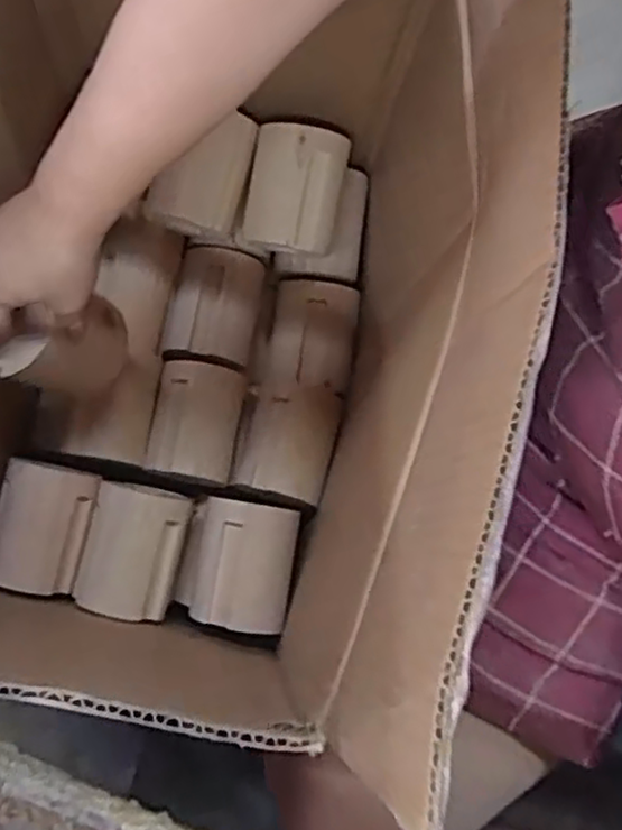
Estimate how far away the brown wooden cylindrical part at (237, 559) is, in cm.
67.1
